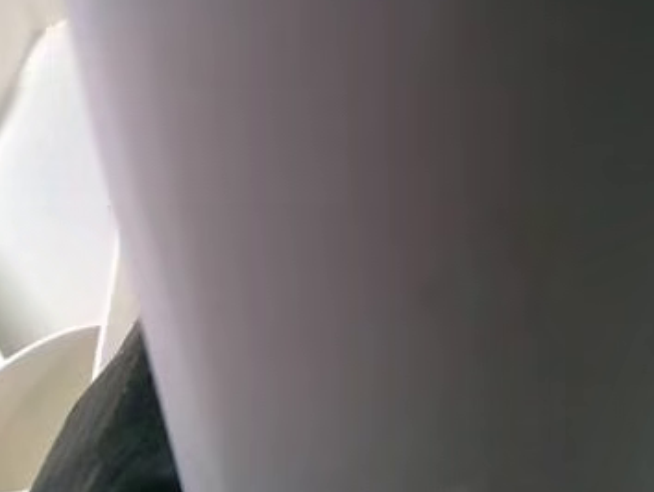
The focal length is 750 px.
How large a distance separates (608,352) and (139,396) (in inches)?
1.54

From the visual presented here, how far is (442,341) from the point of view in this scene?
0.171 feet

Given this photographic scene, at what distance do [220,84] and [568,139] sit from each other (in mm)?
22

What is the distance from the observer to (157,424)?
6.5 cm

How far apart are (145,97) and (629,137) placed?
3.2 cm

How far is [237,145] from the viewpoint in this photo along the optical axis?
0.049 meters

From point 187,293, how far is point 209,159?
0.013 metres

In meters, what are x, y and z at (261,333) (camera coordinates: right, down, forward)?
(-0.005, 0.006, 0.056)

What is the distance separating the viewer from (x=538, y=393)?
0.175 feet

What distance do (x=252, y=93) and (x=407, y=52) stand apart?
1.0 centimetres

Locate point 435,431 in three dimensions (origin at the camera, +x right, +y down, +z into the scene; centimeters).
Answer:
(0.8, 1.3, 5.6)

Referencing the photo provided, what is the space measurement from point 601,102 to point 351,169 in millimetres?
16

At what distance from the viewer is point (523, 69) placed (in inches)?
1.69

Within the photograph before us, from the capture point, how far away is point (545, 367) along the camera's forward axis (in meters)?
0.052

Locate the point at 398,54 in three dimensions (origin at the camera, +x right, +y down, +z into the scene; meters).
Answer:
(0.004, -0.011, 0.044)

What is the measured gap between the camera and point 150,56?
0.048 meters

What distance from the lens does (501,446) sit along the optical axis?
56mm

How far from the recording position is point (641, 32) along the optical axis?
42 millimetres
